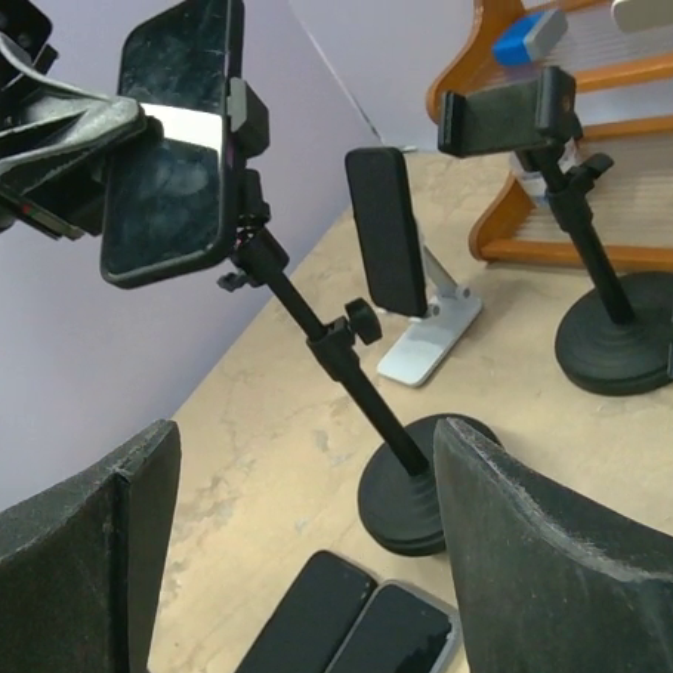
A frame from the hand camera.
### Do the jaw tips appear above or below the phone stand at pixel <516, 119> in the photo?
below

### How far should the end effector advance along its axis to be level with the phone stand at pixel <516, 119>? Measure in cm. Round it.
24 centimetres

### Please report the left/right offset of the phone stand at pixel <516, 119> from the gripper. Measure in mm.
right: 113 millimetres

